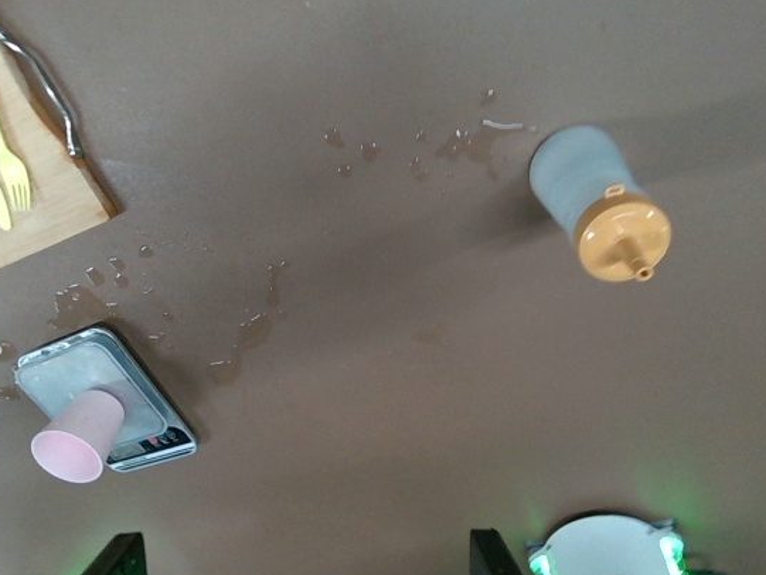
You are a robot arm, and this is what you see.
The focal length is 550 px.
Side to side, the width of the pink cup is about 0.07 m.
